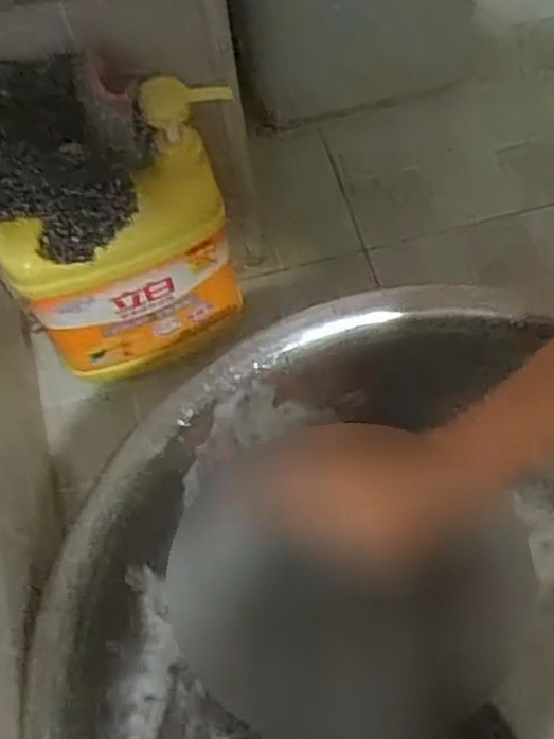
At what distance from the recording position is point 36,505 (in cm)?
60.0

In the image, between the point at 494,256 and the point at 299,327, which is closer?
the point at 299,327

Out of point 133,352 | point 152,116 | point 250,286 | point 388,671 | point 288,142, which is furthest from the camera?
point 288,142

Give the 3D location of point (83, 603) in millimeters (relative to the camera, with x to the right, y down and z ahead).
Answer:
(-107, 130, 450)

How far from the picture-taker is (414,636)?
549mm

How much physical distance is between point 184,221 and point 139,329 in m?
0.104

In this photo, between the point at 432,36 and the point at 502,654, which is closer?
the point at 502,654

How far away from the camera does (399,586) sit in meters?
0.558

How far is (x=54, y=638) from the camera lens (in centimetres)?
43.4

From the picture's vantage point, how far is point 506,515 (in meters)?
0.562

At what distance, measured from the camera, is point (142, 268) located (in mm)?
533

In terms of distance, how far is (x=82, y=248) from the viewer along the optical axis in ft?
1.519

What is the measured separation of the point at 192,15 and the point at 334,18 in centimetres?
31.4

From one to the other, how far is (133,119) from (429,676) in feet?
1.352

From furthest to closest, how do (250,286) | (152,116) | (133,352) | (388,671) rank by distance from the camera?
1. (250,286)
2. (133,352)
3. (388,671)
4. (152,116)

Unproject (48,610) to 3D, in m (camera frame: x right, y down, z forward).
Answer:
(-0.122, 0.130, 0.437)

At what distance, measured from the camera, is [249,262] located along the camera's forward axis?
0.690 metres

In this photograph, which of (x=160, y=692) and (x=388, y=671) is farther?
(x=388, y=671)

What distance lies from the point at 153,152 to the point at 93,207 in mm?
55

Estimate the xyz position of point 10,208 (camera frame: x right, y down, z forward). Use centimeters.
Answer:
(-14.7, -9.0, 45.8)

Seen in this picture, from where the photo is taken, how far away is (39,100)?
0.461m

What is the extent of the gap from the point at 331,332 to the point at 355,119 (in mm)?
334

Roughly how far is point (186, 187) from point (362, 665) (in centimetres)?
34.2
